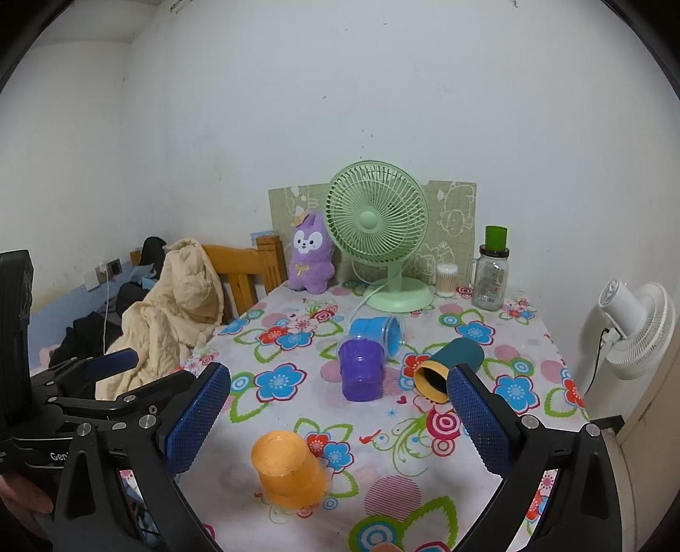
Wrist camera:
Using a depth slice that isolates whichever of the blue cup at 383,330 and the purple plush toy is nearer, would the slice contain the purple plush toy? no
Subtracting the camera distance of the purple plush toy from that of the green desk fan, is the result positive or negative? negative
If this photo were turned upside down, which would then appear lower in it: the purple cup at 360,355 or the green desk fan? the green desk fan
